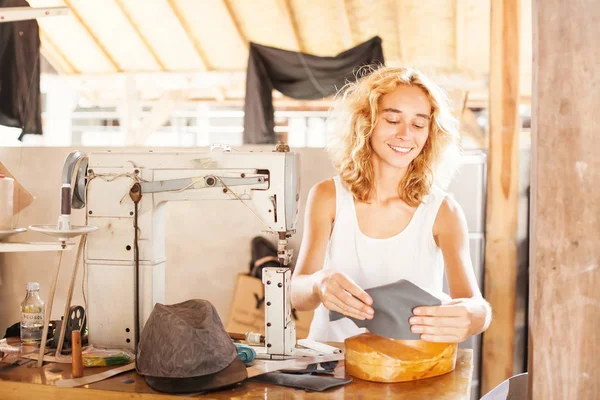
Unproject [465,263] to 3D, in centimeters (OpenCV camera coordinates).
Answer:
(54, 21, 209)

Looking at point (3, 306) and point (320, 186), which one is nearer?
point (320, 186)

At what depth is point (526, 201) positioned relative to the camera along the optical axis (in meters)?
3.32

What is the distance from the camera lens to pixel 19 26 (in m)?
3.78

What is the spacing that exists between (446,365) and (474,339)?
1.83 meters

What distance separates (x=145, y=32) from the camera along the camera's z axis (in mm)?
3725

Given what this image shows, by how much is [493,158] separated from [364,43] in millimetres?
926

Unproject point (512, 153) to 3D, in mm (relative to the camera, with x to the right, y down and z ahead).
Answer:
(1086, -238, 3287)

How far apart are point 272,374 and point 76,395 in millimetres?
451

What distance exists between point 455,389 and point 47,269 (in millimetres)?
2959

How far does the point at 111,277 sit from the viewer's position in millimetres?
1730

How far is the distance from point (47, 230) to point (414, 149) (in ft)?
3.78

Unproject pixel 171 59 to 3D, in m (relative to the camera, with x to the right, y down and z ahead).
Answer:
(-0.75, -0.82, 3.76)

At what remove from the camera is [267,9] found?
142 inches

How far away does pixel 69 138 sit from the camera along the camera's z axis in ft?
12.6

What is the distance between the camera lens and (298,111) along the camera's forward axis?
361 centimetres

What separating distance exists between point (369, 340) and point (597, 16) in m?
0.84

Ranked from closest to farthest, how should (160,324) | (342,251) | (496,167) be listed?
(160,324)
(342,251)
(496,167)

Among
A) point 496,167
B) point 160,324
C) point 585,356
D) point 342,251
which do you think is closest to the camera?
point 585,356

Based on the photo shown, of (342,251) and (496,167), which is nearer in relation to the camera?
(342,251)

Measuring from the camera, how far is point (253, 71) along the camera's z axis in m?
3.65

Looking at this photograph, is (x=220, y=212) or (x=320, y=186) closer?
(x=320, y=186)

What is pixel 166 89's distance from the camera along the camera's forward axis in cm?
379
